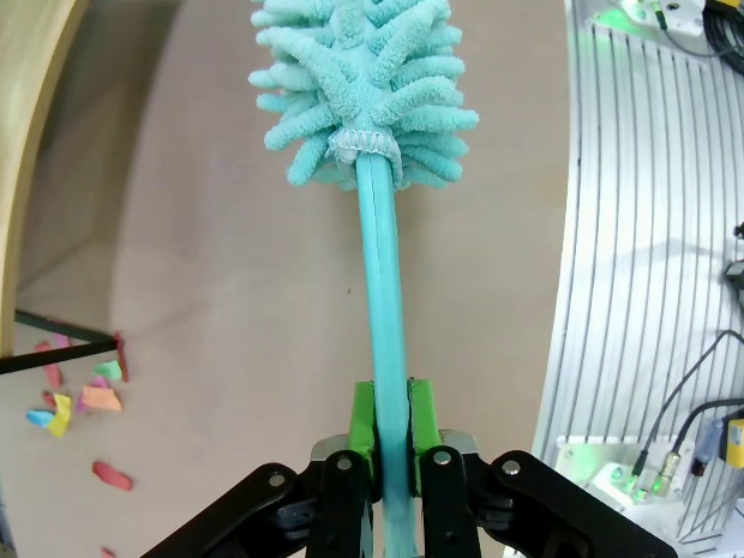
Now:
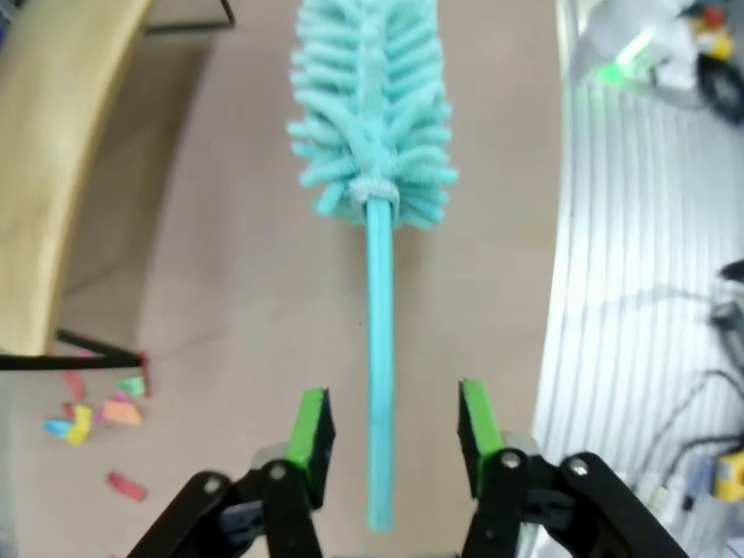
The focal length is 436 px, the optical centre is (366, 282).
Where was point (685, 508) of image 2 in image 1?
[695, 473]
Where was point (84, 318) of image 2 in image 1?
[56, 300]
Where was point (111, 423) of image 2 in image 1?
[91, 409]
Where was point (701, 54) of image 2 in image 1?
[710, 0]
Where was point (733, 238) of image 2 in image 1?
out of view
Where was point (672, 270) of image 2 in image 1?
[685, 224]
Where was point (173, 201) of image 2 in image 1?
[140, 164]
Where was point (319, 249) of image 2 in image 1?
[303, 208]
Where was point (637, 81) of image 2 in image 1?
[645, 24]
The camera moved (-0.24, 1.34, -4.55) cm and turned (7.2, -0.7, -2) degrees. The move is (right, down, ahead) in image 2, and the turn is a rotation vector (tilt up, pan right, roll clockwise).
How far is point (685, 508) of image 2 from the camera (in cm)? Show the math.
Match in image 1: (695, 473)
Lens distortion: too large to triangulate
Depth ≈ 47.4 cm
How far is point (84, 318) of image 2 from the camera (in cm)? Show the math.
Match in image 1: (56, 300)
Lens distortion: too large to triangulate
Depth ≈ 41.5 cm
